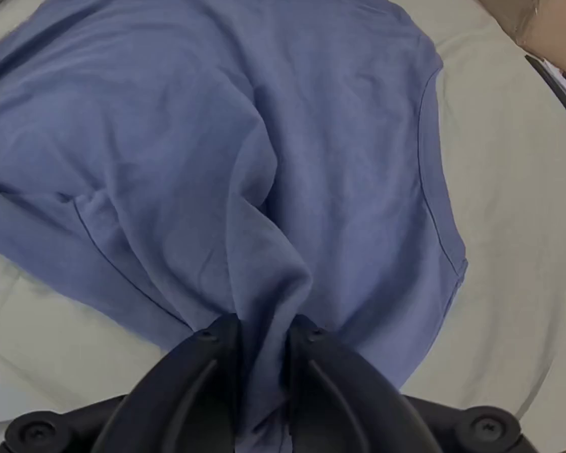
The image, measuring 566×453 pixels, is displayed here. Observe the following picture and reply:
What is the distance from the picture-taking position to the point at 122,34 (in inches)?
9.03

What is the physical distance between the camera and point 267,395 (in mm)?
92

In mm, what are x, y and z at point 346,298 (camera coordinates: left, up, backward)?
(-33, -37, -145)

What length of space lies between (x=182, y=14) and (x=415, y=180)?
28.8 centimetres

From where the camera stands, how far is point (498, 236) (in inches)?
6.74

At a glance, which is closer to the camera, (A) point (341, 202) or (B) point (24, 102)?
(A) point (341, 202)

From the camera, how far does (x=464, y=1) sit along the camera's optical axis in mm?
396

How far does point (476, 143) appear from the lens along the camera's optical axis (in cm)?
20.6

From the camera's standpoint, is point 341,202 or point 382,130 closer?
point 341,202

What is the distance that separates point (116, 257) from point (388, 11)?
386 millimetres

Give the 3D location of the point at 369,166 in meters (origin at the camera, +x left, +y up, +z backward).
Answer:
(-0.056, 0.038, -0.178)

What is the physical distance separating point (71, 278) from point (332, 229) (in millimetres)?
154

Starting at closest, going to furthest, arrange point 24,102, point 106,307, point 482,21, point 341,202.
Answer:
point 106,307 → point 341,202 → point 24,102 → point 482,21

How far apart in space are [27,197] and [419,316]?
0.872 feet

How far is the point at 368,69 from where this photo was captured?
219 millimetres

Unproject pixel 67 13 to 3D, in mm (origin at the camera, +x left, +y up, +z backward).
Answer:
(308, 302, -255)

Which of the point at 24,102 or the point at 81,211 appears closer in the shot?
the point at 81,211

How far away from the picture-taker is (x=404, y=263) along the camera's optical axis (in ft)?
0.509

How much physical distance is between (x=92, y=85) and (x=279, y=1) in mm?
220

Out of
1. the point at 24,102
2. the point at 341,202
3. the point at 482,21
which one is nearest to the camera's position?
the point at 341,202

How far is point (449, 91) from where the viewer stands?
23.2 centimetres

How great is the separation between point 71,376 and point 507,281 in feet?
0.905

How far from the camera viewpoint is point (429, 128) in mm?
202
